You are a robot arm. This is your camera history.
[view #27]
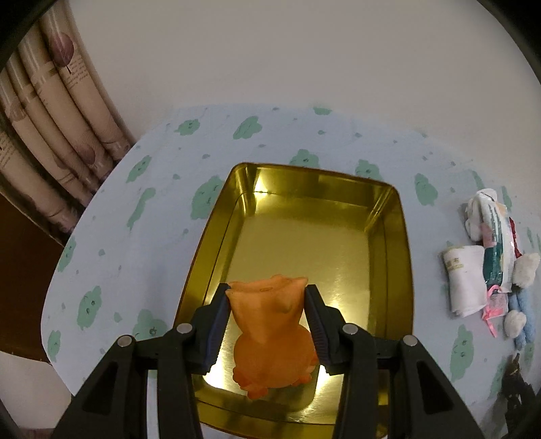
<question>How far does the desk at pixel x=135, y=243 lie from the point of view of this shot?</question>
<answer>8.8 inches.</answer>
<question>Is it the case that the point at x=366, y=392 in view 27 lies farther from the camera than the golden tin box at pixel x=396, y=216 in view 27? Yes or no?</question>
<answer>No.</answer>
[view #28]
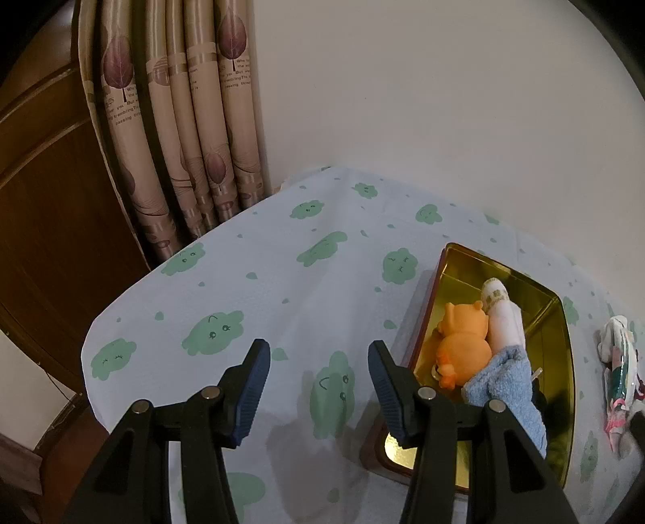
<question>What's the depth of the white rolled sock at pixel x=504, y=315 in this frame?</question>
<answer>6.8 inches.</answer>
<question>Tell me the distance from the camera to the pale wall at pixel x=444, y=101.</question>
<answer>12.3 inches.</answer>
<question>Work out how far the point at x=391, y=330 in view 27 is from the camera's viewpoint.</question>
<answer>5.7 inches.</answer>
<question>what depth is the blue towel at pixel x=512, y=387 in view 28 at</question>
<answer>4.6 inches.</answer>
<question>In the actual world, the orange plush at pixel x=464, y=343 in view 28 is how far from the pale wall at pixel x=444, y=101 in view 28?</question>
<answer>16.0 inches.</answer>
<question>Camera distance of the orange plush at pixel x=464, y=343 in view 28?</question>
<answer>6.5 inches.</answer>
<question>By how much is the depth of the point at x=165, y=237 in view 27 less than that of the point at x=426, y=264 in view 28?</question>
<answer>2.8 inches.</answer>
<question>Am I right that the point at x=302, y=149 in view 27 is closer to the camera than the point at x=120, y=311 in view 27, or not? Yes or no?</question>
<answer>No.</answer>
